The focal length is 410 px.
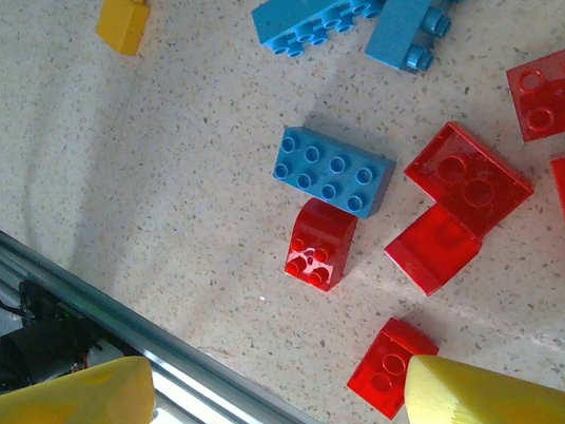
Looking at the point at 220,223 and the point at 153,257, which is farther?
the point at 153,257

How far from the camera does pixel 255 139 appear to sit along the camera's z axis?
27.5cm

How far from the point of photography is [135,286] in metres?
0.378

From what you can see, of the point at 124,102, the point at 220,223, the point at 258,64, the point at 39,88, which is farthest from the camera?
the point at 39,88

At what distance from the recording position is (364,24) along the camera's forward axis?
0.224 meters

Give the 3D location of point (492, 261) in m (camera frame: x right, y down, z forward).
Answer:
(0.108, 0.025, 0.213)

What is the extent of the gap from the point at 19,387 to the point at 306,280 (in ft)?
1.012

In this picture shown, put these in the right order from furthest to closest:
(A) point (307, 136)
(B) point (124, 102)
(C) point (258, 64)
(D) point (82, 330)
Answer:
1. (D) point (82, 330)
2. (B) point (124, 102)
3. (C) point (258, 64)
4. (A) point (307, 136)

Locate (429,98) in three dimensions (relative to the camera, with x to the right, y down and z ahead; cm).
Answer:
(7.5, -5.8, 21.4)

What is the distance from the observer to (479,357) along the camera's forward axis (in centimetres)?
22.5

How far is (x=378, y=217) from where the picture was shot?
0.241 metres

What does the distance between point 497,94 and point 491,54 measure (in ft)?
0.061

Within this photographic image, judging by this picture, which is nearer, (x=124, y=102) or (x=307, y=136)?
(x=307, y=136)

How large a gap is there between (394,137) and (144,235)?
23.0 centimetres

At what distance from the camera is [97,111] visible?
14.03 inches

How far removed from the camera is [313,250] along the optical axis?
0.806ft

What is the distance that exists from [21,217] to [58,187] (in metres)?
0.097

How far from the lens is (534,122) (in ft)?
0.575

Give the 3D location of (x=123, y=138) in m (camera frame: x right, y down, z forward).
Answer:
(-0.134, -0.062, 0.345)

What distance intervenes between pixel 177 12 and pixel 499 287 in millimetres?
268

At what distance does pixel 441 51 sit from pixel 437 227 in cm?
8.7

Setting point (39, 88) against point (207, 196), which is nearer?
point (207, 196)

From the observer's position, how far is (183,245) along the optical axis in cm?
33.2
